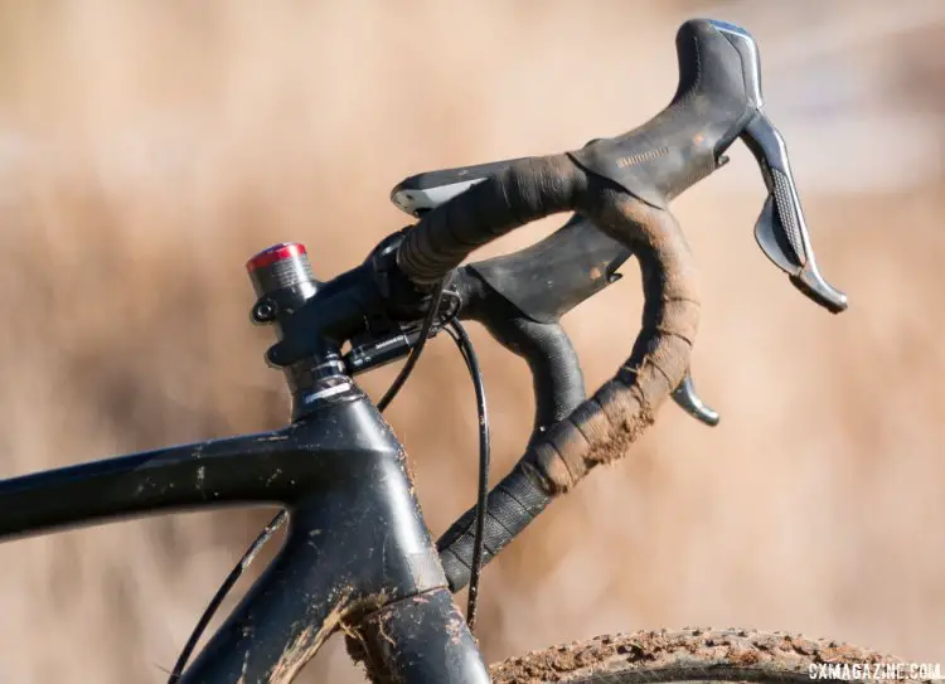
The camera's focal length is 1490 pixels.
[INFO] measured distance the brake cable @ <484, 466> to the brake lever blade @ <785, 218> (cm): 20.6
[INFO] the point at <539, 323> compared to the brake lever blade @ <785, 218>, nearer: brake lever blade @ <785, 218>
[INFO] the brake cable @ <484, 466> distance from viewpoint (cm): 79.1
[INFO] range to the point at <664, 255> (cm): 69.1
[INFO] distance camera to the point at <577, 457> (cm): 69.8
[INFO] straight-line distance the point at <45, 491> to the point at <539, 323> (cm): 28.3
